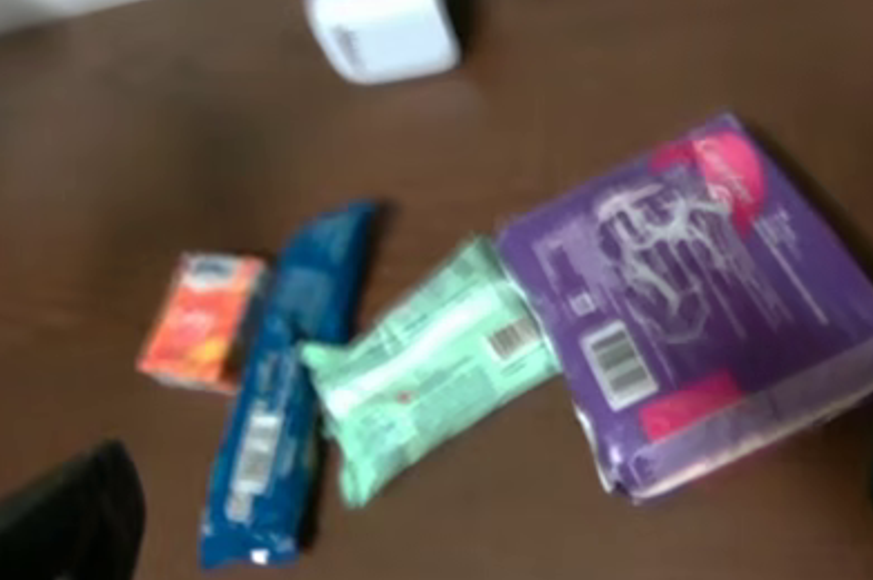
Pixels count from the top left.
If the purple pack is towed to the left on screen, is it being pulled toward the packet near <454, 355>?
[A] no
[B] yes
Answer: [B] yes
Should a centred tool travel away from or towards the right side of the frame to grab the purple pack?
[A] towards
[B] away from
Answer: [A] towards
